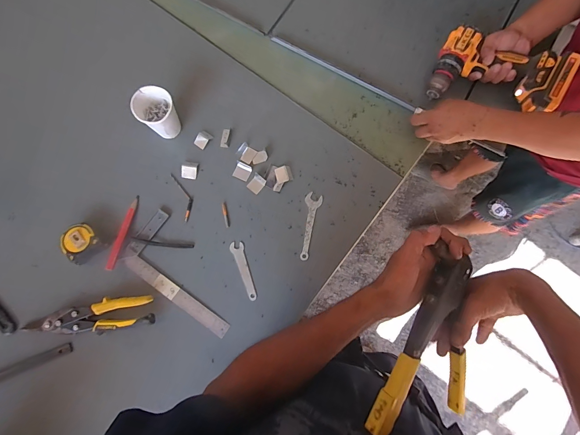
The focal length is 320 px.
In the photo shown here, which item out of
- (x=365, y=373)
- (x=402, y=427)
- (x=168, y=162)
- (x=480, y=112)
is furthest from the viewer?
(x=168, y=162)

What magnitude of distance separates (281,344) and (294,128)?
441 mm

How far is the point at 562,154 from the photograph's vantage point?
52.7 cm

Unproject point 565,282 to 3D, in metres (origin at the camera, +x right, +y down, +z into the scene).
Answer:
(1.284, 0.301, 1.468)

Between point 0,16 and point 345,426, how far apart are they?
110.4cm

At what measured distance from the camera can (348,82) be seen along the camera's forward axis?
2.272 ft

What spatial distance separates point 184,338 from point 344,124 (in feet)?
1.759

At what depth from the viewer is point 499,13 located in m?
0.727

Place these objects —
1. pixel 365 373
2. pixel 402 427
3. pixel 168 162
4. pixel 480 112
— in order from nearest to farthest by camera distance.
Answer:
1. pixel 402 427
2. pixel 365 373
3. pixel 480 112
4. pixel 168 162

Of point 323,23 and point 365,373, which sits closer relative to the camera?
point 365,373

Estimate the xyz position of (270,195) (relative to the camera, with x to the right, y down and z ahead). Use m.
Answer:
(-0.039, -0.044, 0.637)

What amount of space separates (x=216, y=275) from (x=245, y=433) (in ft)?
1.115

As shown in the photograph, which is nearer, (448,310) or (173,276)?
(448,310)

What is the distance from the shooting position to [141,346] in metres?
0.593

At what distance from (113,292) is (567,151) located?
845 millimetres

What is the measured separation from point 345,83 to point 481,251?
122.6cm

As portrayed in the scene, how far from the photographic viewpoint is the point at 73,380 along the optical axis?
588 millimetres

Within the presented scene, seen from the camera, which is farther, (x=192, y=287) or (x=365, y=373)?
(x=192, y=287)

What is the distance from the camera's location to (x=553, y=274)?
1456 mm

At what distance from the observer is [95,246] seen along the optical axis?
0.597 meters

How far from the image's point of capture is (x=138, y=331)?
59.3 centimetres

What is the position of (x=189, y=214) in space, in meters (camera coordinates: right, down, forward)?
(-0.201, -0.007, 0.631)

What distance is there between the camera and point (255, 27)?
72.5 cm
